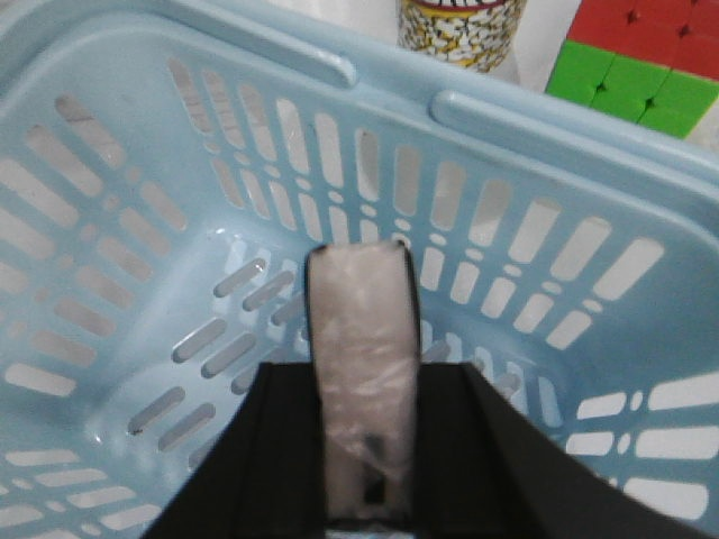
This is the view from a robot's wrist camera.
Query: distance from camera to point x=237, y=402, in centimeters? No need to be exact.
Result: 33 centimeters.
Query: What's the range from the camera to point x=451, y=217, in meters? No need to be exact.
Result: 0.25 meters.
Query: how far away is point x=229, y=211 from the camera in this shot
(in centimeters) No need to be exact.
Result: 36 centimeters.
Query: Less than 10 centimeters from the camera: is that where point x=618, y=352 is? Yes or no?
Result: No.
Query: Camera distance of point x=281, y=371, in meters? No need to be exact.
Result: 0.11 meters.
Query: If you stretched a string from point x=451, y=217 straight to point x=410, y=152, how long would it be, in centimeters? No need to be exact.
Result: 5 centimeters.
